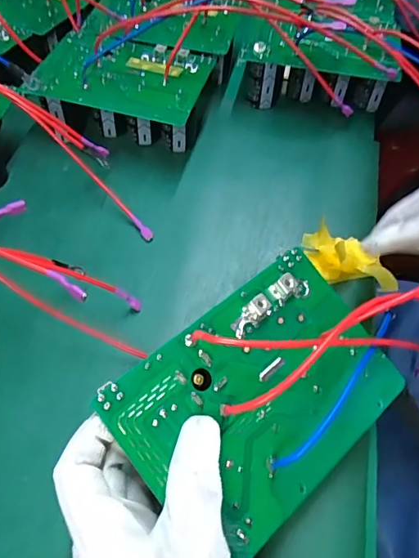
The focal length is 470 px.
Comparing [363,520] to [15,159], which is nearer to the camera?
[363,520]

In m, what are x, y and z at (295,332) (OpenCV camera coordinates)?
(0.051, 0.032, 0.280)

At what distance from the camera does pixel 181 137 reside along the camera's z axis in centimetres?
44.7

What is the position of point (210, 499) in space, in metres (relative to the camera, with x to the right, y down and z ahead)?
(0.000, 0.101, 0.214)

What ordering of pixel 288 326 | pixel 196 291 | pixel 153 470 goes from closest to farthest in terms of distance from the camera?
1. pixel 153 470
2. pixel 288 326
3. pixel 196 291

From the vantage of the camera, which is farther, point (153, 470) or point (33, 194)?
point (33, 194)

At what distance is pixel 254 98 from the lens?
0.498m

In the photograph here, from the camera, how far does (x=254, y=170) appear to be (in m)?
0.450

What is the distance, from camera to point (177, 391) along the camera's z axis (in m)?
0.247

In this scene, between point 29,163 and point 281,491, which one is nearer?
point 281,491

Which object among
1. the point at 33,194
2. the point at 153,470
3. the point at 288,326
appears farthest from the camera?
the point at 33,194

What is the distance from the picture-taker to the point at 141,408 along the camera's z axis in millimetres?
239

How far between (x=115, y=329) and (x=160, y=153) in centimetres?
19.8

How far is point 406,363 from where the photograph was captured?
444 millimetres

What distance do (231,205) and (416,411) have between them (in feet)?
0.836

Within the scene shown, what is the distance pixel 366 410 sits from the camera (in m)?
0.282

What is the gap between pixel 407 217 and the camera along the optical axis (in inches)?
12.76

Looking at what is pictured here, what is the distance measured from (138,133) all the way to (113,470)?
0.327 meters

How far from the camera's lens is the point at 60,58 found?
45.0 centimetres

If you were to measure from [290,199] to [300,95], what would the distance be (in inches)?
5.68

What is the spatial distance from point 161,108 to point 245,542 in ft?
1.115

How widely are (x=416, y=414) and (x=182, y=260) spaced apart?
258mm

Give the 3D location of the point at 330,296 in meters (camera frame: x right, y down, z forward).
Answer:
(0.076, 0.011, 0.296)
